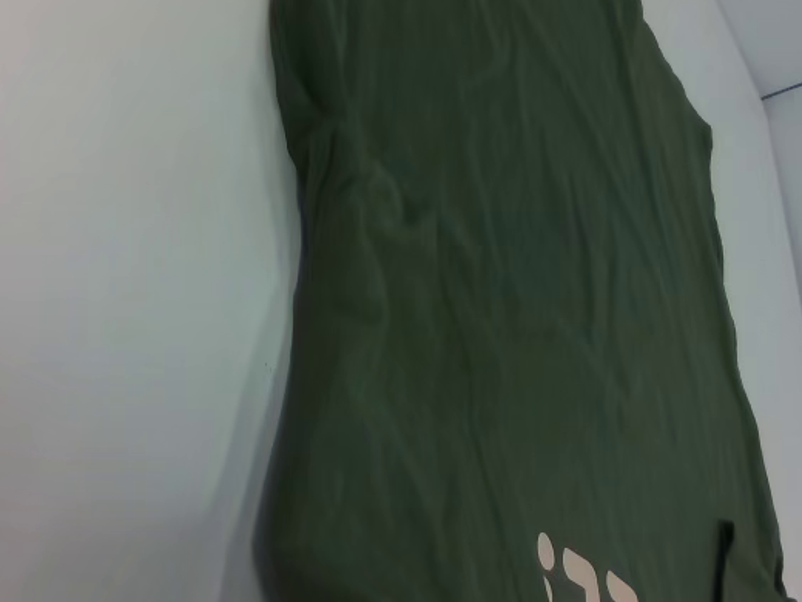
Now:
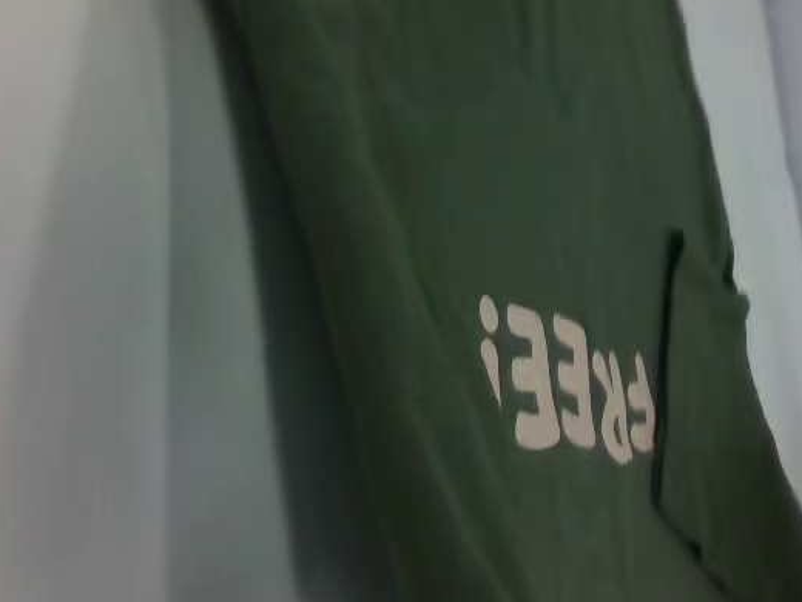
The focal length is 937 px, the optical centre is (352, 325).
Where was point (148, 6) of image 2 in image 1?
[240, 466]
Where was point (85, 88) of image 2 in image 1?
[165, 567]
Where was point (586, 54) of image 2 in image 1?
[652, 456]
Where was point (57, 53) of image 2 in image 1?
[144, 531]
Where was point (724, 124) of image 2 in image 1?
[783, 510]
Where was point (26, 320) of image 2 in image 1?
out of view
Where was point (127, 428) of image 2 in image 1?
out of view
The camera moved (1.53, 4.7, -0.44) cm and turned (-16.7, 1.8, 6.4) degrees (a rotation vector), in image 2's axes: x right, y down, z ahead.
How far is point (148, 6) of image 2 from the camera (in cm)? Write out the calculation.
Match in image 1: (240, 466)
Lens distortion: small
Without the rotation = (240, 466) rotated by (16.7, -1.8, -6.4) degrees = (211, 205)
Disparity in y = 205 - 6 = 199 px
Pixels from centre = 205 - 325 = -120 px
Depth = (focal length * move down - pixels from centre * move ahead) / disparity = (937 * 4.7 - (-120) * (-0.44)) / 199 = (4403.9 - 52.8) / 199 = 4351.1 / 199 = 21.9 cm
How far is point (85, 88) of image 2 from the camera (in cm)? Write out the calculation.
Match in image 1: (165, 567)
Lens distortion: small
Without the rotation = (165, 567) rotated by (16.7, -1.8, -6.4) degrees = (153, 310)
Disparity in y = 310 - 88 = 222 px
Pixels from centre = 310 - 325 = -15 px
Depth = (focal length * move down - pixels from centre * move ahead) / disparity = (937 * 4.7 - (-15) * (-0.44)) / 222 = (4403.9 - 6.6) / 222 = 4397.3 / 222 = 19.8 cm
